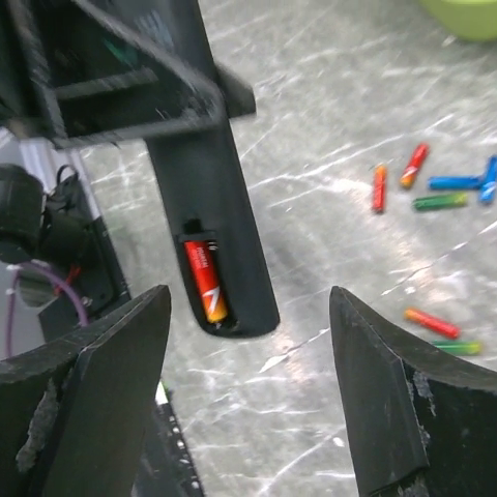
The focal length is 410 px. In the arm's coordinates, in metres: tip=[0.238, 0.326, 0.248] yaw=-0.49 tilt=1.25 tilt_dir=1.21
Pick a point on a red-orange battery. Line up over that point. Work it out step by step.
Red-orange battery: at (198, 253)
Going straight down, the gripper lands at: (360, 353)
Gap right in the image ~ -0.035 m
Gap up in the image ~ 0.028 m
Image right, in the arm's axes = (cos(yaw), sin(yaw)) = (cos(-0.49), sin(-0.49)) = (0.882, -0.471)
Image up, in the arm's axes = (-sin(yaw), cos(yaw)) = (0.471, 0.882)
Move = gap right * image right + gap up * image up = -0.035 * (0.882, -0.471) + 0.028 * (0.471, 0.882) = (-0.018, 0.041) m
Goal = tip + move = (0.238, 0.326) + (-0.018, 0.041) = (0.220, 0.367) m
Distance to move = sqrt((-0.018)**2 + 0.041**2) = 0.045 m
Lined up already (within 0.02 m)? 0.045 >= 0.02, so no
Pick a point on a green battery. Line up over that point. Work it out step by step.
Green battery: at (435, 202)
Going straight down, the gripper lands at: (360, 353)
Gap right in the image ~ 0.078 m
Gap up in the image ~ 0.126 m
Image right, in the arm's axes = (cos(yaw), sin(yaw)) = (cos(-0.49), sin(-0.49)) = (0.882, -0.471)
Image up, in the arm's axes = (-sin(yaw), cos(yaw)) = (0.471, 0.882)
Move = gap right * image right + gap up * image up = 0.078 * (0.882, -0.471) + 0.126 * (0.471, 0.882) = (0.128, 0.074) m
Goal = tip + move = (0.238, 0.326) + (0.128, 0.074) = (0.366, 0.400) m
Distance to move = sqrt(0.128**2 + 0.074**2) = 0.148 m
Lined up already (within 0.02 m)? 0.148 >= 0.02, so no
